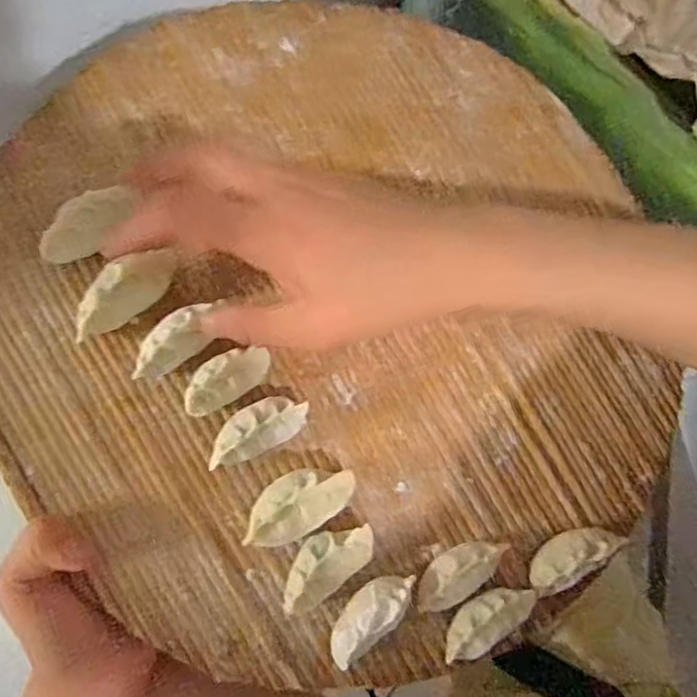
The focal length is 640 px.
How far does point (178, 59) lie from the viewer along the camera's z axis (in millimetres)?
391

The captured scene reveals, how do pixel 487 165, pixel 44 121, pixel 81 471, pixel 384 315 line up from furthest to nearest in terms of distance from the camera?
1. pixel 487 165
2. pixel 44 121
3. pixel 81 471
4. pixel 384 315

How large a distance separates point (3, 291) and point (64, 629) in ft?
0.573

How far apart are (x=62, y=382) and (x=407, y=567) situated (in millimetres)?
211

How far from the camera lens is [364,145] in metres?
0.407

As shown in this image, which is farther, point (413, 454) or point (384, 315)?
point (413, 454)

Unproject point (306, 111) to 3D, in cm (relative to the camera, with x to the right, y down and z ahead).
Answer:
(-2.6, -14.7, 40.3)

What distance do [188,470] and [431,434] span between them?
140 mm

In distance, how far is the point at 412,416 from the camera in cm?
37.4

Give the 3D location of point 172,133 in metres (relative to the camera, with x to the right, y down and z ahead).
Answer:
(-0.104, -0.126, 0.379)

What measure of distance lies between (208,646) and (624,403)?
288 mm

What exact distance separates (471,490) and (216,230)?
211 mm

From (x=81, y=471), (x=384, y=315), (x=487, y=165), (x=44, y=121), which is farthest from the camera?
(x=487, y=165)

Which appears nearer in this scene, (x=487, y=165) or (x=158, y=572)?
(x=158, y=572)

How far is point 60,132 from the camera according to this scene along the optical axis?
0.364 meters

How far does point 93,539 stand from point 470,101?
351 mm

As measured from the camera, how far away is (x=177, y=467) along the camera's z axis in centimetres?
33.6

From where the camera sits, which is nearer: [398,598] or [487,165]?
[398,598]

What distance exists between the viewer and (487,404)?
38.7cm

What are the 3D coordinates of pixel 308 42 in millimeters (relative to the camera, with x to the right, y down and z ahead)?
(-26, -195, 413)

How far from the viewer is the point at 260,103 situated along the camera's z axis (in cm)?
39.7

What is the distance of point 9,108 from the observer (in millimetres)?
410

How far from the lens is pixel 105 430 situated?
0.330 m
